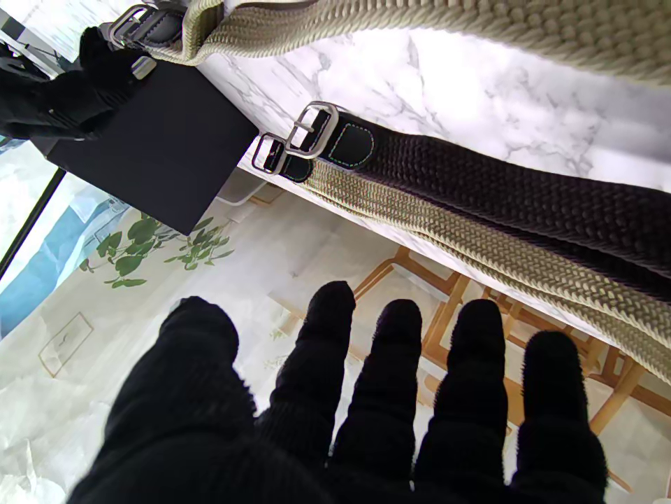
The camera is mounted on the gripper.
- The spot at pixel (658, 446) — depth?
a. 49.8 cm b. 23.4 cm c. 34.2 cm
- a. 49.8 cm
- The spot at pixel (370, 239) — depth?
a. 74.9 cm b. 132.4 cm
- a. 74.9 cm
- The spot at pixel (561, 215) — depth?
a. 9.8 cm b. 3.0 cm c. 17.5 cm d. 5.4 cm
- c. 17.5 cm
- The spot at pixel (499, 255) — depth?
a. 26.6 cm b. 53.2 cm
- a. 26.6 cm
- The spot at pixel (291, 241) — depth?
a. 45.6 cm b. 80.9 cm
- b. 80.9 cm
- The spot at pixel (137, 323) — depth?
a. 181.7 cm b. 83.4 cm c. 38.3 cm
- b. 83.4 cm
